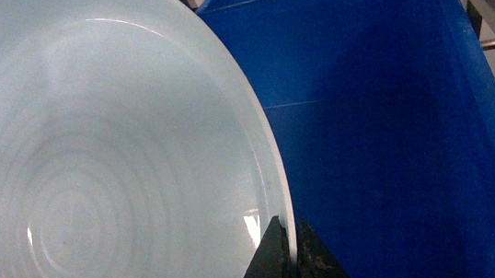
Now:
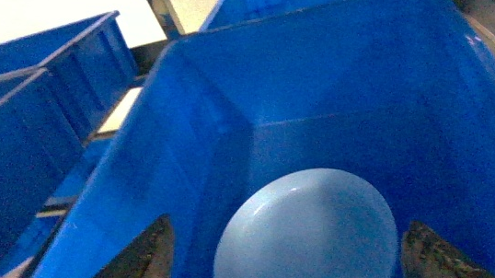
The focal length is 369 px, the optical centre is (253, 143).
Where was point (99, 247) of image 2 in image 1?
hidden
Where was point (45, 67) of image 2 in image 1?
hidden
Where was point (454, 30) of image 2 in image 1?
[449, 17]
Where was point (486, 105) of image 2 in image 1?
[469, 102]
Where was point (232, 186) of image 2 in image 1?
hidden
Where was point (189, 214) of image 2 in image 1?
hidden
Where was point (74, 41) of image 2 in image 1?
hidden
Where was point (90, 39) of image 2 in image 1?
hidden
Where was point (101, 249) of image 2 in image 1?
hidden
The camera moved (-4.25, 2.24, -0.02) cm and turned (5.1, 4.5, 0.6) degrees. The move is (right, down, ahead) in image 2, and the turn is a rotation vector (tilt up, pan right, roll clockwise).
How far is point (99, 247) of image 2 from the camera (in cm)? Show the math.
Same point in image 1: hidden, so can't triangulate
Depth by eye ≈ 29.2 cm
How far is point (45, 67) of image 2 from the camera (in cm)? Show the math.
Same point in image 1: hidden, so can't triangulate
Depth by eye ≈ 65.5 cm
